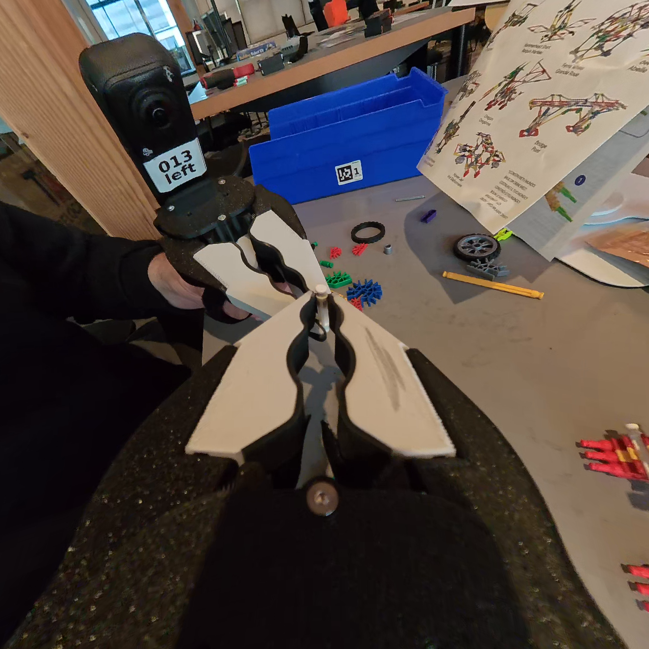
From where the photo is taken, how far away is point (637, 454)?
0.484ft

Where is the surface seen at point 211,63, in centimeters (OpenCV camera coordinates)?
(-127.9, -295.0, 308.0)

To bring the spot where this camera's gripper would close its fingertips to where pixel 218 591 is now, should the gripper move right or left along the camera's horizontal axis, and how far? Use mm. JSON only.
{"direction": "left", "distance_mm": 16}

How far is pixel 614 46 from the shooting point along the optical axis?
0.162 m

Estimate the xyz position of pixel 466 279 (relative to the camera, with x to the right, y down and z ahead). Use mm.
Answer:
(142, -45, 272)

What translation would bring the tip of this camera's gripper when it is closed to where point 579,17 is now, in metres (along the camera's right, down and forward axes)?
(0.172, -0.192, 0.031)

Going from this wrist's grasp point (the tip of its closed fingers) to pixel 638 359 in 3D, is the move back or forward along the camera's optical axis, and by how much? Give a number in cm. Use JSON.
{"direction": "forward", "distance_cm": 4.1}

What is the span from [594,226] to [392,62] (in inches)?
28.99

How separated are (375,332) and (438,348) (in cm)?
15.5

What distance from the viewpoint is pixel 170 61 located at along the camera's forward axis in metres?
0.141

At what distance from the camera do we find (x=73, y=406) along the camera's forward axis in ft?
0.733

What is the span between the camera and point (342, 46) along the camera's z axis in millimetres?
688

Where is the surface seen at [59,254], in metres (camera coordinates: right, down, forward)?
(-0.313, -0.083, 0.322)

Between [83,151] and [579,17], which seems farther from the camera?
[83,151]

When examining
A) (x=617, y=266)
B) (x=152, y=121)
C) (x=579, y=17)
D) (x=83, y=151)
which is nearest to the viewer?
(x=152, y=121)

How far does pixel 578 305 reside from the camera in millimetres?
230

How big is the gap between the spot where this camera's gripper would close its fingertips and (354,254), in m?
0.213

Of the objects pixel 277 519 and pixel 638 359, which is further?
pixel 638 359

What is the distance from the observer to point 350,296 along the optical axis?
294 mm

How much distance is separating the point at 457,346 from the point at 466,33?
1193mm

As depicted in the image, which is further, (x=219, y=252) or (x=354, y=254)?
(x=354, y=254)

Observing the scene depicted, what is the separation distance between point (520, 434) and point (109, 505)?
217 millimetres

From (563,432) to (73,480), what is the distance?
0.340 meters

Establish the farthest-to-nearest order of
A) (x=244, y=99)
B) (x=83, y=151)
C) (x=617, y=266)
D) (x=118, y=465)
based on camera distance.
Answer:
(x=244, y=99), (x=83, y=151), (x=617, y=266), (x=118, y=465)

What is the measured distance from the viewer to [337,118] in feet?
1.763

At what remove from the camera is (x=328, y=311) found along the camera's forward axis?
0.140 m
